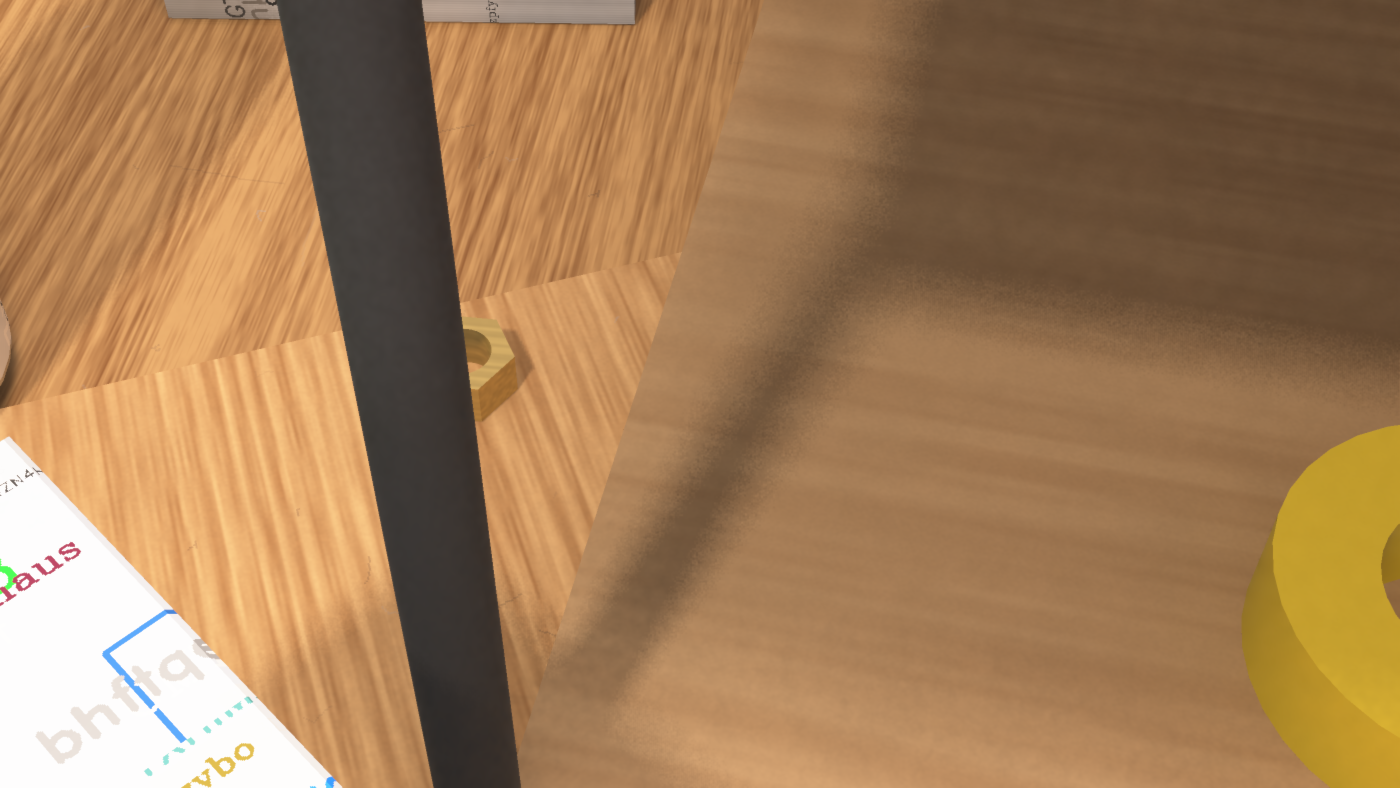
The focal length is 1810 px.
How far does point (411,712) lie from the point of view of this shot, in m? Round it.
0.27 m.

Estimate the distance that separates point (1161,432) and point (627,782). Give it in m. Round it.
0.11 m.

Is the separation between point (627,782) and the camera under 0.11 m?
No.

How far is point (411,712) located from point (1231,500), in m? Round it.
0.13 m.

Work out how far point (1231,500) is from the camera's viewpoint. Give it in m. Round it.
0.29 m.

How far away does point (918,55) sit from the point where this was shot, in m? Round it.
0.36 m.

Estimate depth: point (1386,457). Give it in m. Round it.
0.27 m.

